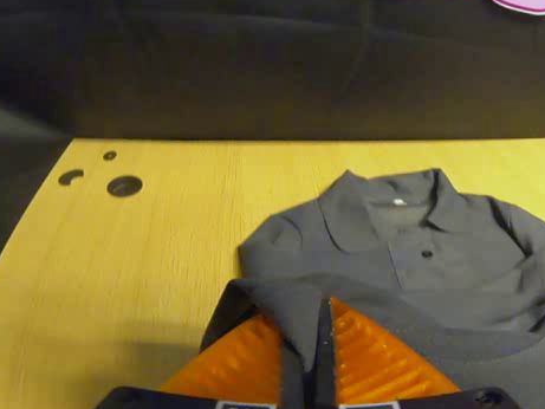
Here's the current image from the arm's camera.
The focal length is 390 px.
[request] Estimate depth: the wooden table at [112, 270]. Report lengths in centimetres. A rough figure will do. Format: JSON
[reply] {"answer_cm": 41}
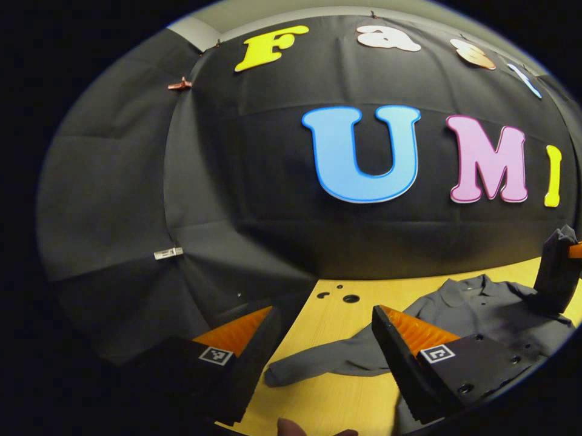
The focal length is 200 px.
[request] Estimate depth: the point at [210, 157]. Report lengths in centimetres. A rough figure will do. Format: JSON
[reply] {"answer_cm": 59}
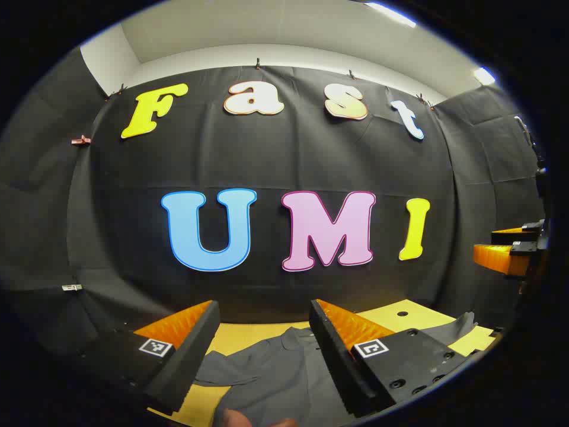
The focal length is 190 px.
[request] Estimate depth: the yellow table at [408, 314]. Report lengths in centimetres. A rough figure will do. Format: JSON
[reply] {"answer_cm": 61}
